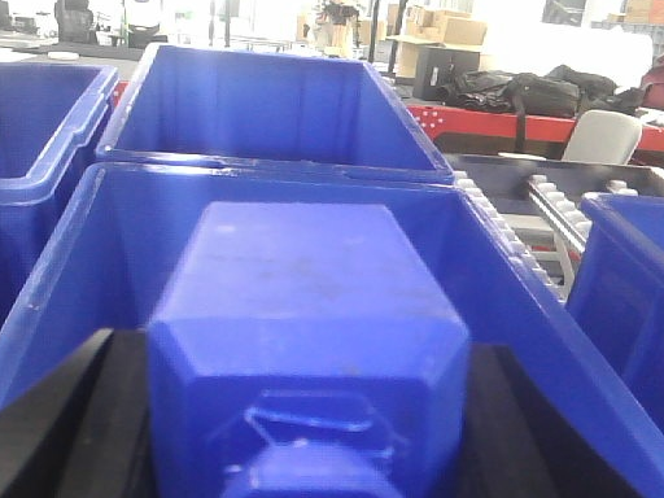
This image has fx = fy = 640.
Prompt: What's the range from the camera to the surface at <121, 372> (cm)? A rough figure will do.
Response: 10 centimeters.

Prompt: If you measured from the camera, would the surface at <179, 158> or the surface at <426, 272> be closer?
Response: The surface at <426, 272>.

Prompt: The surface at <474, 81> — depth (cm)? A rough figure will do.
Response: 278 centimeters.

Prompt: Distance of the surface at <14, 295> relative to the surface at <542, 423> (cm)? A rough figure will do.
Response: 47 centimeters.

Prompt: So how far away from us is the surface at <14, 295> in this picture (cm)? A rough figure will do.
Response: 48 centimeters.

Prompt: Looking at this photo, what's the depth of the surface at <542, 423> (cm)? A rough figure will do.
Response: 10 centimeters.

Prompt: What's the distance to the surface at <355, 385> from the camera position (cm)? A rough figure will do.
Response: 8 centimeters.

